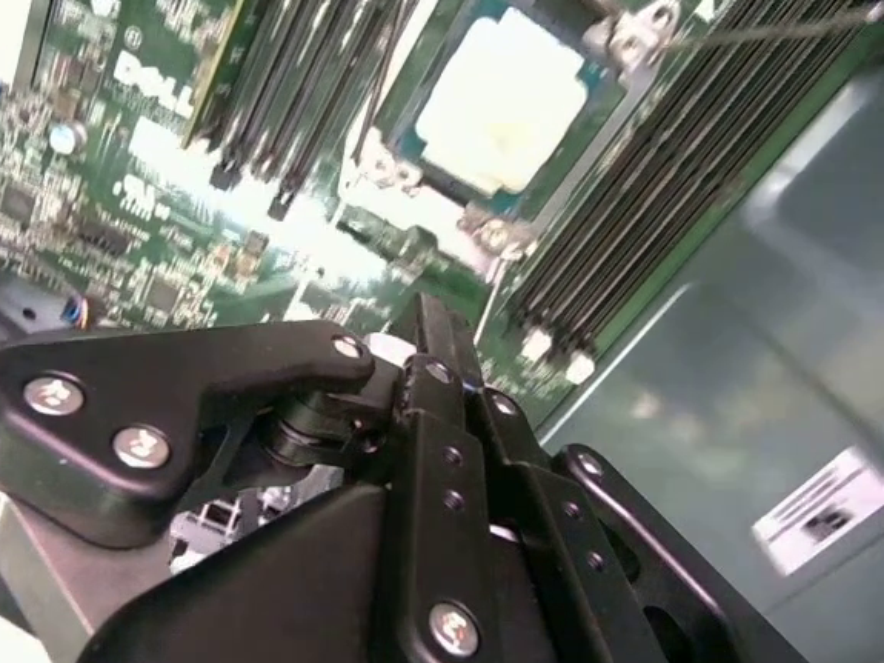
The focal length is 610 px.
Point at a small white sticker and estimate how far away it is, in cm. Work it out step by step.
Position in the image: (841, 496)
Edges: (802, 486), (840, 538)
Apparent size = sqrt((840 - 802)**2 + (538 - 486)**2) = 64 px
Real size ~ 1.4 cm
Depth = focal length * real size / apparent size = 610 * 1.4 / 64 = 13.3 cm
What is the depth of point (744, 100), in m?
0.196
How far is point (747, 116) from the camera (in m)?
0.198
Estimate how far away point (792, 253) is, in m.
0.186
